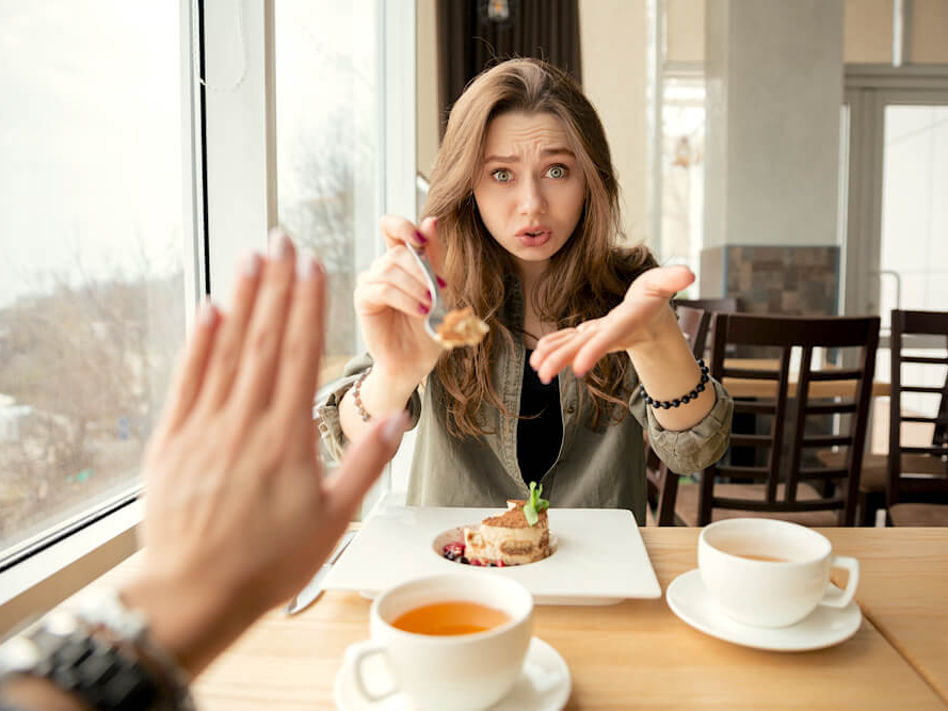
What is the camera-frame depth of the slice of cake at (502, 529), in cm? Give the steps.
Edges: (463, 533), (550, 533)
Real size across the view ≈ 10.7 cm
Apparent size = 550 - 463 = 87 px
Focal length ≈ 690 px
Depth = focal length * real size / apparent size = 690 * 10.7 / 87 = 84.9 cm
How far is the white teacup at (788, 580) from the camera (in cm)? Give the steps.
Edges: (698, 566), (860, 577)
Real size across the view ≈ 15.2 cm
Apparent size = sqrt((860 - 698)^2 + (577 - 566)^2) = 162 px
Depth = focal length * real size / apparent size = 690 * 15.2 / 162 = 64.7 cm
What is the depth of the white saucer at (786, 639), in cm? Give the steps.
Edges: (664, 594), (856, 633)
Real size across the view ≈ 18.9 cm
Apparent size = sqrt((856 - 664)^2 + (633 - 594)^2) = 196 px
Depth = focal length * real size / apparent size = 690 * 18.9 / 196 = 66.5 cm
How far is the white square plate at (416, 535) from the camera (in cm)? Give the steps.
Edges: (326, 575), (659, 582)
Real size across the view ≈ 39.2 cm
Apparent size = sqrt((659 - 326)^2 + (582 - 575)^2) = 333 px
Depth = focal length * real size / apparent size = 690 * 39.2 / 333 = 81.2 cm
